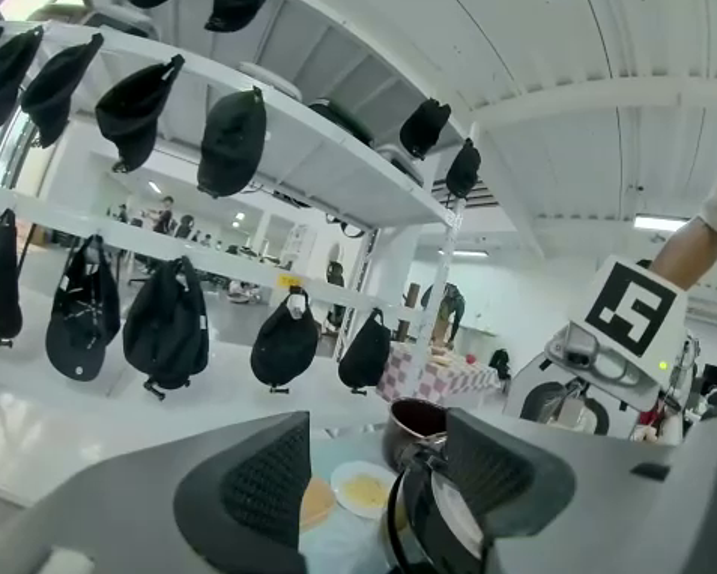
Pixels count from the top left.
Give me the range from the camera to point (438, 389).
Approx. 1.101 metres
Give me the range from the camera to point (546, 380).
Approx. 0.153 metres
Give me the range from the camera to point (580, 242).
Approx. 2.731 metres
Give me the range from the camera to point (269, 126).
Approx. 0.584 metres
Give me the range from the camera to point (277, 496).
Approx. 0.060 metres
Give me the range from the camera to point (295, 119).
Approx. 0.511 metres
